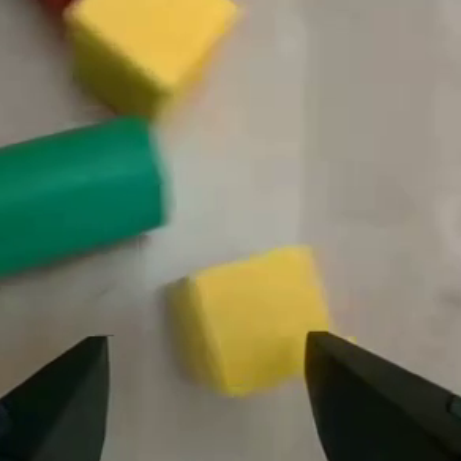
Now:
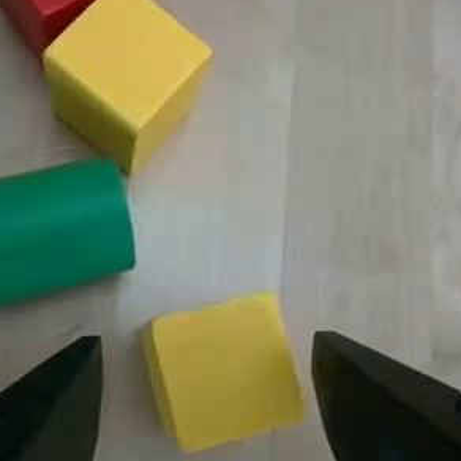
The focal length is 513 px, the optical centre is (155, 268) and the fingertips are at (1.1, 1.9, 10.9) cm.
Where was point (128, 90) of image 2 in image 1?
[158, 48]
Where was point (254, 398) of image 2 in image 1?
[290, 345]
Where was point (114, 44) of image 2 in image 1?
[140, 2]
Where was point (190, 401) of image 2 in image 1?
[221, 353]
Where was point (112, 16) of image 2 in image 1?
out of view
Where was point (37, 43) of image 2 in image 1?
[54, 0]
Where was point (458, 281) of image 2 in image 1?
out of view
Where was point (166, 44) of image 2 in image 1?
[192, 1]
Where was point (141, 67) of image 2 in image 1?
[168, 24]
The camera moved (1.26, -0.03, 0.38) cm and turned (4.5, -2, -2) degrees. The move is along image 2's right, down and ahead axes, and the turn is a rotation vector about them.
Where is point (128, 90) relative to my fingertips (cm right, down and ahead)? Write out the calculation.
Same point in image 1: (158, 48)
Lens distortion: small
With the camera's turn undone = (158, 48) rotated by (-4.5, 2, 2) degrees = (182, 95)
Shift in x = 182 - 128 = 54 px
Pixels from centre = 182 - 155 = 27 px
Depth = (focal length * move right - pixels from centre * move ahead) / shift = (513 * 1.26 - 27 * 0.38) / 54 = (646.38 - 10.26) / 54 = 636.12 / 54 = 11.8 cm
Right of the camera = (x - centre x) * depth / focal length = (128 - 155) * 11.8 / 513 = -0.6 cm
Down from the camera = (y - centre y) * depth / focal length = (90 - 268) * 11.8 / 513 = -4.1 cm
From the fingertips = (right, down, depth) - fingertips = (-0.6, -4.1, 11.8) - (1.1, 1.9, 10.9) = (-1.7, -6.0, 0.9) cm
If I closed now, would that point be between the fingertips? no
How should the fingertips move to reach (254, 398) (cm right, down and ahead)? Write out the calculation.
Same point in image 1: (290, 345)
Lens distortion: small
With the camera's turn undone = (290, 345) rotated by (-4.5, 2, 2) degrees = (308, 393)
Shift in x = 308 - 254 = 54 px
Pixels from centre = 308 - 155 = 153 px
Depth = (focal length * move right - pixels from centre * move ahead) / shift = (513 * 1.26 - 153 * 0.38) / 54 = (646.38 - 58.14) / 54 = 588.24 / 54 = 10.9 cm
Right of the camera = (x - centre x) * depth / focal length = (254 - 155) * 10.9 / 513 = 2.1 cm
Down from the camera = (y - centre y) * depth / focal length = (398 - 268) * 10.9 / 513 = 2.8 cm
From the fingertips = (right, down, depth) - fingertips = (2.1, 2.8, 10.9) - (1.1, 1.9, 10.9) = (1.0, 0.9, 0.0) cm
If I closed now, would that point be between the fingertips? yes
